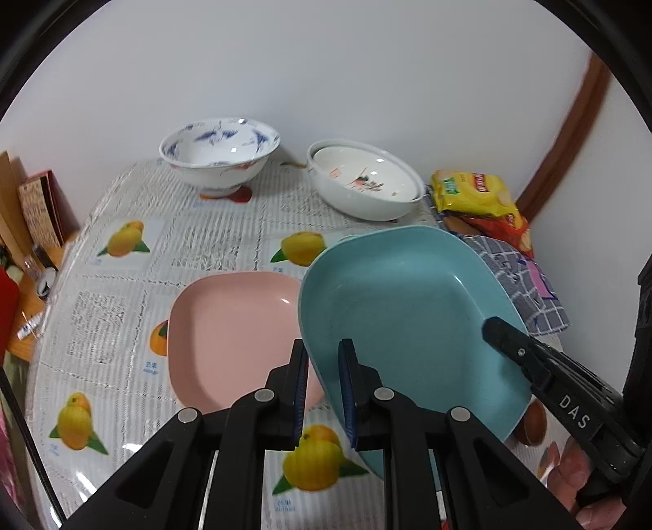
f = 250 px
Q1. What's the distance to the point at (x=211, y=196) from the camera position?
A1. The camera sees the point at (x=211, y=196) at a depth of 0.337 m.

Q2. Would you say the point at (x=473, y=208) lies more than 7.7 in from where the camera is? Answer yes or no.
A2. yes

